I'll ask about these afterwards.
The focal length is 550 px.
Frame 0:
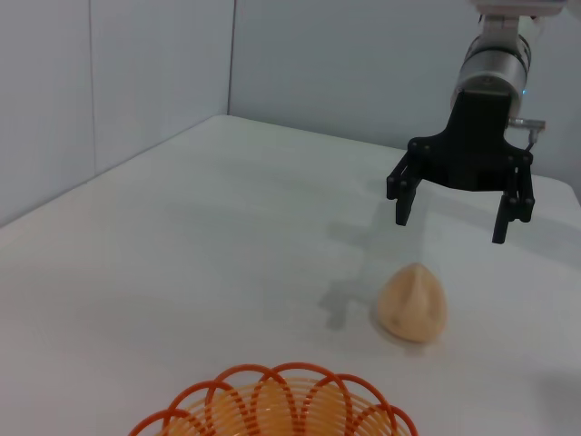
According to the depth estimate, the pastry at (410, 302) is 45 centimetres from the camera.
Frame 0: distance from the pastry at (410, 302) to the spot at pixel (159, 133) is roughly 47 centimetres
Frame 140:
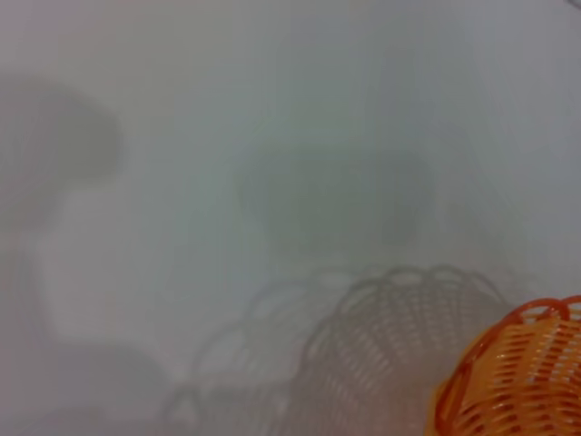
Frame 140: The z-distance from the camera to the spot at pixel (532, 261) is 33 centimetres.
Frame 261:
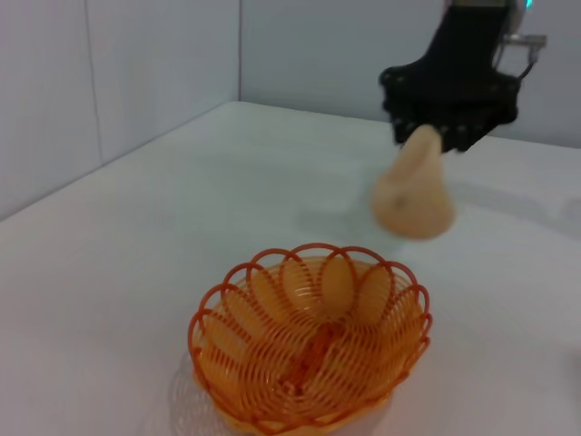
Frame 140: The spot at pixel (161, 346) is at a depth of 19 centimetres.
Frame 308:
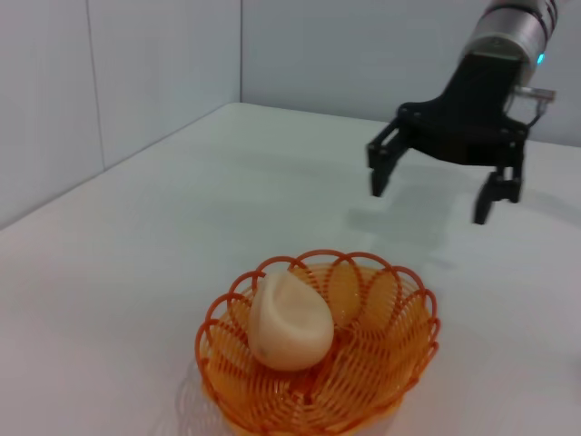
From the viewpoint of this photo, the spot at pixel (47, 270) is 46 centimetres away.
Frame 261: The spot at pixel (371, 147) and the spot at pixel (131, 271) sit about 44 centimetres from each other.
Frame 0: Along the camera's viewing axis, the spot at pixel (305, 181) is 74 centimetres out.
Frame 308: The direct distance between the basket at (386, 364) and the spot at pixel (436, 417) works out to 5 centimetres.
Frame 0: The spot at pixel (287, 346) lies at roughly 42 centimetres from the camera.
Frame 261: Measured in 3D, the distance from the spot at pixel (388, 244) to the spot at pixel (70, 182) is 35 centimetres.
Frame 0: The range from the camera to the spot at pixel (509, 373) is 43 centimetres.
